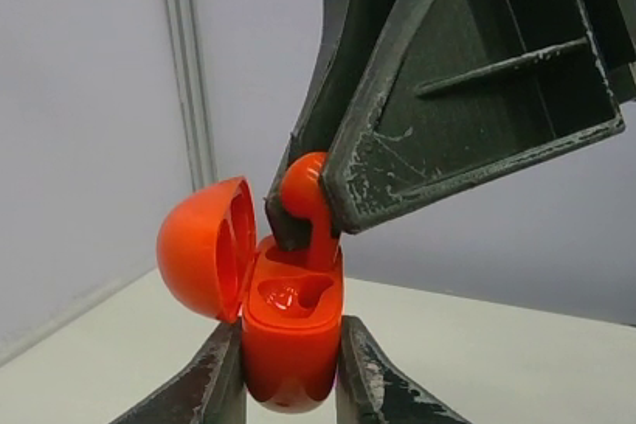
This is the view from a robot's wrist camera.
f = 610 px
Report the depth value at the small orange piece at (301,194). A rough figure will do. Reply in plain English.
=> Approximately 13cm.
